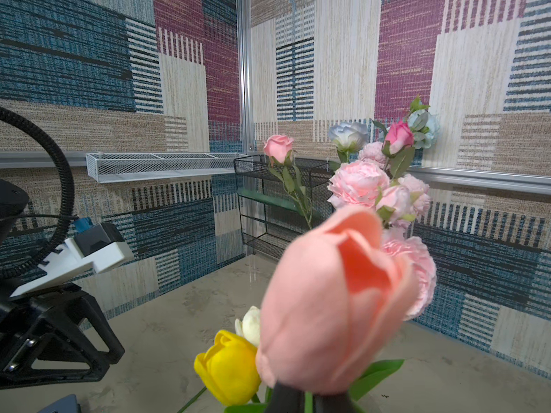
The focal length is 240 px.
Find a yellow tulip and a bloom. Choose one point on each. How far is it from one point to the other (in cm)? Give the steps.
Yellow tulip: pixel (226, 368), depth ~ 14.4 cm
Bloom: pixel (356, 182), depth ~ 27.3 cm
Offset across the image ~ 15.9 cm
Depth offset = 27.3 - 14.4 = 12.9 cm
Total distance = sqrt(offset across the image**2 + depth offset**2) = sqrt(15.9**2 + 12.9**2) = 20.5 cm
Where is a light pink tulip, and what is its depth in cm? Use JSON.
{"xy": [323, 338], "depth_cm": 6.7}
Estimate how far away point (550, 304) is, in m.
0.498
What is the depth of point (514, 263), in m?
0.522
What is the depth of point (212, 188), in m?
0.863
